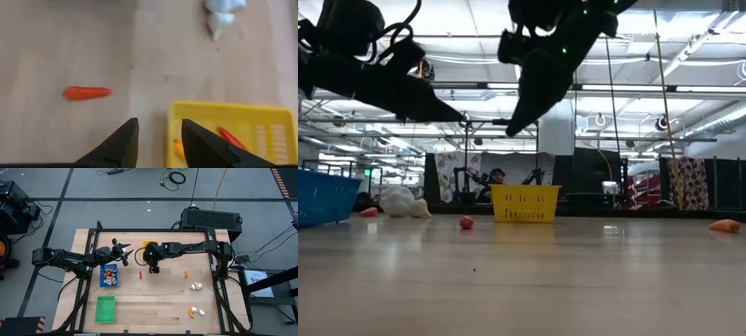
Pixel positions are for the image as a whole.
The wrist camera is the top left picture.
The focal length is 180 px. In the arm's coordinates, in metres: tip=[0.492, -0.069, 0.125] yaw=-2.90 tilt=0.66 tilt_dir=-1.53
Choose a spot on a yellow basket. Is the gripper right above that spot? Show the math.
Yellow basket: pixel (277, 120)
Spot straight below the gripper: (137, 137)
Gap right in the picture ≈ 0.167 m
Gap up in the picture ≈ 0.020 m
Picture right, in the arm's axes = (cos(yaw), sin(yaw)) = (cos(-2.90), sin(-2.90)) = (-0.971, -0.239)
Picture up, in the arm's axes = (-sin(yaw), cos(yaw)) = (0.239, -0.971)
Move = gap right × picture right + gap up × picture up = 0.167 × (-0.971, -0.239) + 0.020 × (0.239, -0.971) = (-0.157, -0.059) m
Goal = tip + move = (0.492, -0.069) + (-0.157, -0.059) = (0.335, -0.128) m
Distance to move = √((-0.157)² + (-0.059)²) = 0.168 m
Lined up (within 0.02 m)? 0.168 ≥ 0.02, so no
